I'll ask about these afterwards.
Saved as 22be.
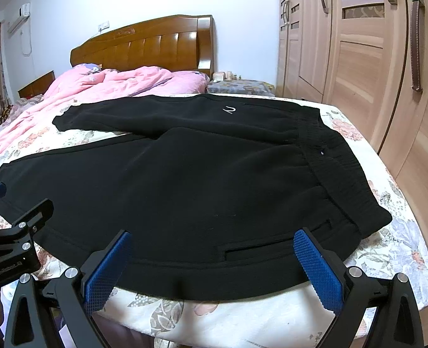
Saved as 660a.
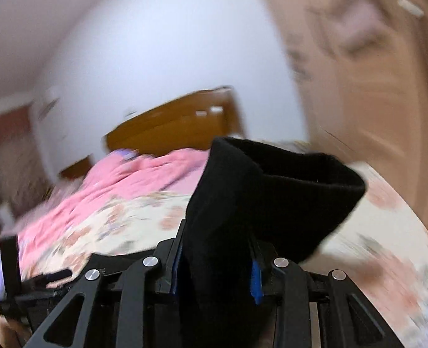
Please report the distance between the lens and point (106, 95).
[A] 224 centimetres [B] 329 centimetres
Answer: A
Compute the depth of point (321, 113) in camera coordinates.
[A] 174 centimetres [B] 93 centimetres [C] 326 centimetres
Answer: B
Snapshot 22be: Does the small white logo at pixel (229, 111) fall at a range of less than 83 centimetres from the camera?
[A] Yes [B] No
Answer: A
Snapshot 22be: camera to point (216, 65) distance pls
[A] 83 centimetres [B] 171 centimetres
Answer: B
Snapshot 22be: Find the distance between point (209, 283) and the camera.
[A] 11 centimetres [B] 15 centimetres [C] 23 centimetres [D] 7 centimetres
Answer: B
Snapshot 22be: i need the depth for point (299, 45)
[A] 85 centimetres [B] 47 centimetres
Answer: A
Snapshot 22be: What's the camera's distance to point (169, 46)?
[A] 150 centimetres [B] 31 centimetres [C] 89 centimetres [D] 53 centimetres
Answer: A
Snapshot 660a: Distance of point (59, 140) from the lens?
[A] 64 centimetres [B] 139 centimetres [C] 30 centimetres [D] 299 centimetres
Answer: D
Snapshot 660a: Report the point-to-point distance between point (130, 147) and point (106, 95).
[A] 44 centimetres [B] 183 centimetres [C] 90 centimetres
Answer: C
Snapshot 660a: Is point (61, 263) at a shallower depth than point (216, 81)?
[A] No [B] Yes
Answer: B
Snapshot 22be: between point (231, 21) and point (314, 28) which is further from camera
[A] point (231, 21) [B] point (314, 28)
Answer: A
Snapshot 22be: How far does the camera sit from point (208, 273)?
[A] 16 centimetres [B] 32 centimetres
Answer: A
